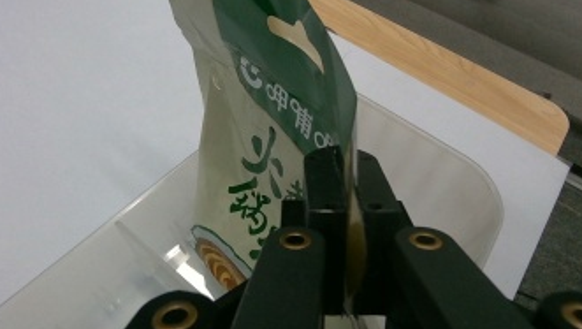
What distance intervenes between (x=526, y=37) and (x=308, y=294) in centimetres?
169.6

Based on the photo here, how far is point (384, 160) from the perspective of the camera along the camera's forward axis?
0.20 meters

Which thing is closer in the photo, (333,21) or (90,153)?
(90,153)

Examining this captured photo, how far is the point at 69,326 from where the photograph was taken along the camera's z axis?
0.20 metres

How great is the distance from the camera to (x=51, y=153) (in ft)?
0.88

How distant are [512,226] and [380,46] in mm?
220

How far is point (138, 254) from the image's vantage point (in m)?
0.21

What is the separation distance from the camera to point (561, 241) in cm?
95.3

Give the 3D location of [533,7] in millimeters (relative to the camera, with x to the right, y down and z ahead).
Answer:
(1011, -653, 1532)

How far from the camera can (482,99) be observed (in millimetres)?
354

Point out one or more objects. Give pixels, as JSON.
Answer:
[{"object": "pouch", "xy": [271, 120]}]

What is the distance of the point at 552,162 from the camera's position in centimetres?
28.9

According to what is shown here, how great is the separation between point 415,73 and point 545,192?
0.16 metres

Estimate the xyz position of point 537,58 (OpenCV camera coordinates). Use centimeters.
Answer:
(89.3, -38.3, 133.8)

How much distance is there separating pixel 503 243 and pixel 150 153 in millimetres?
249

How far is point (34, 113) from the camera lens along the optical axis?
28.9 centimetres

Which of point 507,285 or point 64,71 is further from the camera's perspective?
point 64,71

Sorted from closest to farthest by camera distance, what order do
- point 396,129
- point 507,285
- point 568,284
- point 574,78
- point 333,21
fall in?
point 396,129 < point 507,285 < point 333,21 < point 568,284 < point 574,78
